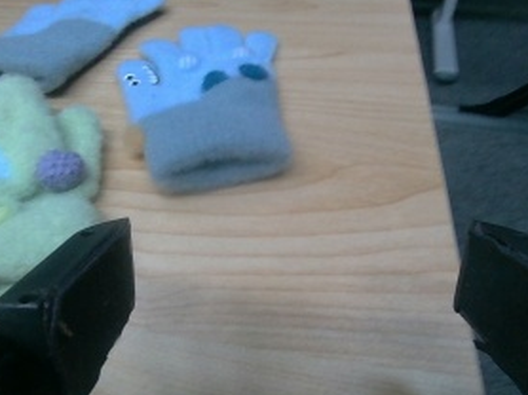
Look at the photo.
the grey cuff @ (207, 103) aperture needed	0.058 metres.
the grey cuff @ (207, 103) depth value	0.178 metres.
